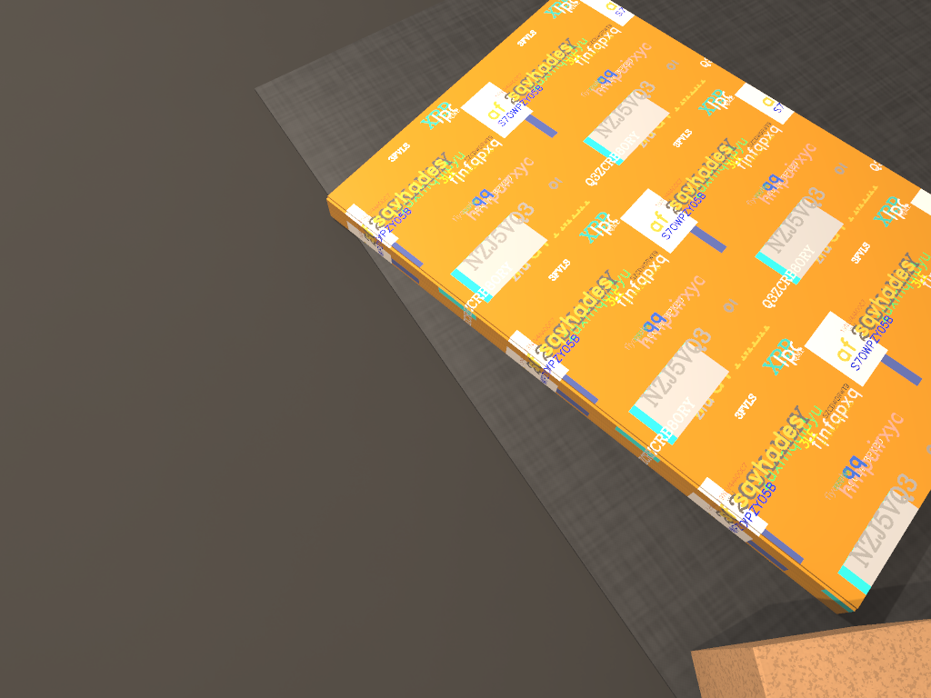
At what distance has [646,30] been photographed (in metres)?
0.327

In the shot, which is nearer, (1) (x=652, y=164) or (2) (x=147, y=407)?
(2) (x=147, y=407)

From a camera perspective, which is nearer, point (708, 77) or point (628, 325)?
point (628, 325)

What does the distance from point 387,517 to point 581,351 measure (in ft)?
0.296

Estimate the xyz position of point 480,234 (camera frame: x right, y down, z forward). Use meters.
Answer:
(0.006, -0.044, 0.284)

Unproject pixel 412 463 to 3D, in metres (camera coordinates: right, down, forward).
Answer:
(-0.019, 0.041, 0.263)

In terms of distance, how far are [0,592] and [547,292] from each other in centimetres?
21.3

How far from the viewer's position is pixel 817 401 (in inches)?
10.20

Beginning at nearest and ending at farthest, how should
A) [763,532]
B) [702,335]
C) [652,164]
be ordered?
[763,532] → [702,335] → [652,164]

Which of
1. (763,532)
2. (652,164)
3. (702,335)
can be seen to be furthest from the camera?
(652,164)

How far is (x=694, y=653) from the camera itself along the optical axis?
0.234 metres

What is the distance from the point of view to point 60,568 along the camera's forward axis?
9.71 inches

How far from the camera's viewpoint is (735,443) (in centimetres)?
25.2

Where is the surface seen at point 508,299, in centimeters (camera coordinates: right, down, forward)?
(1.6, -1.8, 27.3)

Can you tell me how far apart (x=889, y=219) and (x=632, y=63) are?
12.3 cm

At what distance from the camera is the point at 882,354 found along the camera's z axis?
10.49 inches

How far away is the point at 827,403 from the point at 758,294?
4.6cm

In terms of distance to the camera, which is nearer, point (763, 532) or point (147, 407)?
point (763, 532)

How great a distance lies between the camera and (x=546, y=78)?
0.315 m

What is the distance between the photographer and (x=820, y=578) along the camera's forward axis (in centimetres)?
23.5

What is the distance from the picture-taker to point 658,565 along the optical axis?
0.249 metres

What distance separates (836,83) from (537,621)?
0.271m

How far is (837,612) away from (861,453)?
5.3 centimetres
